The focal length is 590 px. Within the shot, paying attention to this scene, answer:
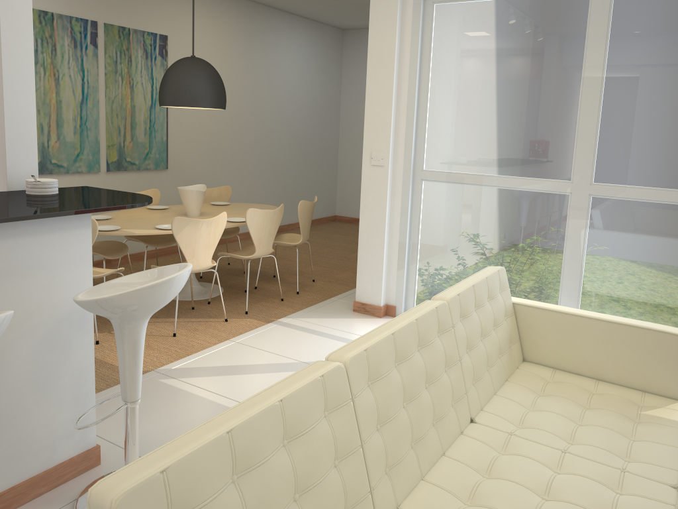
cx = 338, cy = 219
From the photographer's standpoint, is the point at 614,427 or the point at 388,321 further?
the point at 614,427

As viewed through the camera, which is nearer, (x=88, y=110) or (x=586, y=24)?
(x=586, y=24)

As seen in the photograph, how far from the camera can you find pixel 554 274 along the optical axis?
4.36 metres

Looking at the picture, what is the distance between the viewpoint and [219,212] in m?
5.71

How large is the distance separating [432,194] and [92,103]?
3569 mm

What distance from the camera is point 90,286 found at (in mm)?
2563

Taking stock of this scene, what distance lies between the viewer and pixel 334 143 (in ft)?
32.3

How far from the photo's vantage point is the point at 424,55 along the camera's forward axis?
4701 mm

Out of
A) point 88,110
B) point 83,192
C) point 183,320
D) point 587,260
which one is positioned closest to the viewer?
point 83,192

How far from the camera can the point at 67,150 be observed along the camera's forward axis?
18.8 ft

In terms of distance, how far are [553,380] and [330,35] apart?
7.61 m

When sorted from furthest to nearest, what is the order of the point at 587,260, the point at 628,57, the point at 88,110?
1. the point at 88,110
2. the point at 587,260
3. the point at 628,57

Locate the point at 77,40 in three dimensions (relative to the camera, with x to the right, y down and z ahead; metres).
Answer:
(-2.54, -1.74, 5.69)

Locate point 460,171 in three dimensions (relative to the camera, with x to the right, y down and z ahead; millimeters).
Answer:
(966, -385, 4658)

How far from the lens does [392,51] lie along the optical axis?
15.4 ft

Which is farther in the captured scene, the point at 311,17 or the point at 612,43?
the point at 311,17

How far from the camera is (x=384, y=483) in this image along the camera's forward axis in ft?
5.74

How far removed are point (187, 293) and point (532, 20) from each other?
12.2ft

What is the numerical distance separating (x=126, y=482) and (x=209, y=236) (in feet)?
11.5

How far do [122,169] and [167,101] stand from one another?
5.20ft

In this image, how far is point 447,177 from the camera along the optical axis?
471cm

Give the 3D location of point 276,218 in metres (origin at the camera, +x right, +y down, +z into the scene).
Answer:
(-0.55, -0.01, 5.13)

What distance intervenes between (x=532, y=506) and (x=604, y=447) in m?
0.55
